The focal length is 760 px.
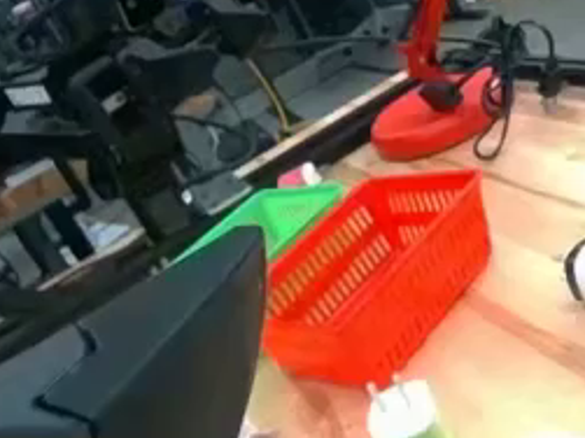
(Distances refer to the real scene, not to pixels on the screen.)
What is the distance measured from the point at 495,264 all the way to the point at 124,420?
0.425 metres

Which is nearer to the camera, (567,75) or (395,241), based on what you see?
(395,241)

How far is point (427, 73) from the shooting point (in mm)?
695

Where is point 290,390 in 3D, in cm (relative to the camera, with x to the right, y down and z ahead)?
(0.1, 10.1, 47.1)

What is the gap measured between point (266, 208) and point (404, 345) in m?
0.243

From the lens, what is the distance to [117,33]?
629mm

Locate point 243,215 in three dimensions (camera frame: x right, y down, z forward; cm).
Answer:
(-3.8, -0.4, 63.8)

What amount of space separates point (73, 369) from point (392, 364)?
0.362 meters

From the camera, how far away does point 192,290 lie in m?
0.087

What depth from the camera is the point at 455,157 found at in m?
0.652

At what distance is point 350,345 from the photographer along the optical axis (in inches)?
15.78

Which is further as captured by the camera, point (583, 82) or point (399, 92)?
point (399, 92)

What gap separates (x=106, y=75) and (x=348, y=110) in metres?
0.361

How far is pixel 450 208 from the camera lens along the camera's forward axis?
443 mm

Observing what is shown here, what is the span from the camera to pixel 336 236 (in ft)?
1.687

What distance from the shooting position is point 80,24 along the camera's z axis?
2.122ft

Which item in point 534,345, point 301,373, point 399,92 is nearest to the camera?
point 534,345

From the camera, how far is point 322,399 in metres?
0.446

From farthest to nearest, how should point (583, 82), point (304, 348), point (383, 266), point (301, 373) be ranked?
point (583, 82), point (383, 266), point (301, 373), point (304, 348)

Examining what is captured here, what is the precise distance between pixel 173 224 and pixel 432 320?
0.398 meters

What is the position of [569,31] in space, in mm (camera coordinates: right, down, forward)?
(1328, -897, 3442)

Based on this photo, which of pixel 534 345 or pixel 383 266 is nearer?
pixel 534 345

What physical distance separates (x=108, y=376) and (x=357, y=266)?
1.493 feet
